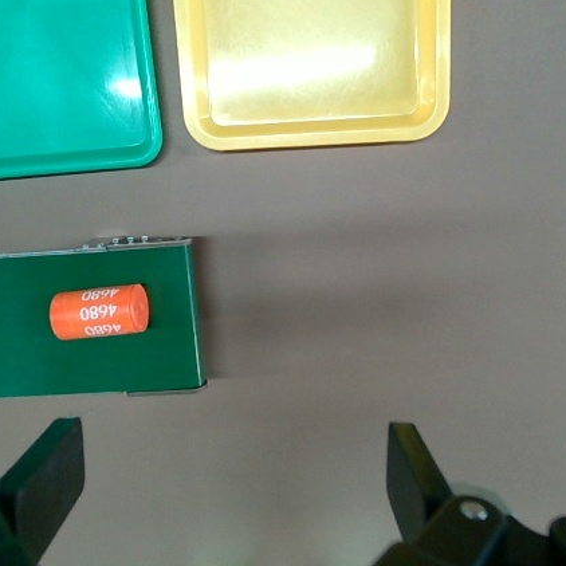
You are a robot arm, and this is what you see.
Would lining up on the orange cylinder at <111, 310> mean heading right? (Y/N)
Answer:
N
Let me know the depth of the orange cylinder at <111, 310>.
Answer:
In this image, the depth of the orange cylinder at <111, 310> is roughly 491 millimetres.
